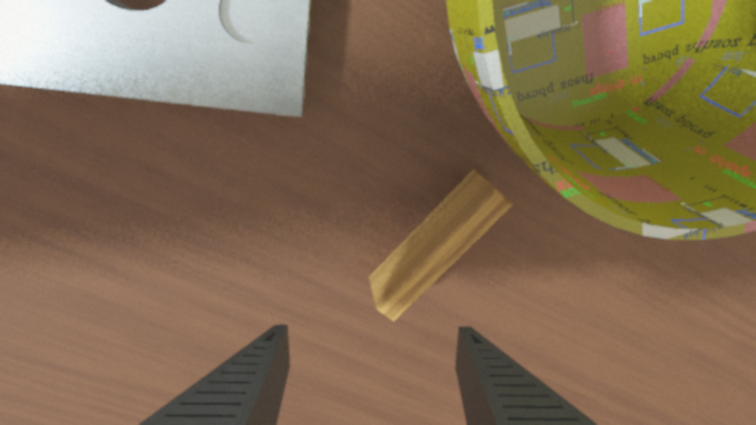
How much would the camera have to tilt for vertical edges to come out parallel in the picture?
about 67°
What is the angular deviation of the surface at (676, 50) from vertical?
about 90°
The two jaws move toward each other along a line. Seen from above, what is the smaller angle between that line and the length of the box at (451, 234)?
about 48°
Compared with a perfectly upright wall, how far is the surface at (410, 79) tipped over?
about 90°
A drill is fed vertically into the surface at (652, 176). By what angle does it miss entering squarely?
about 79°
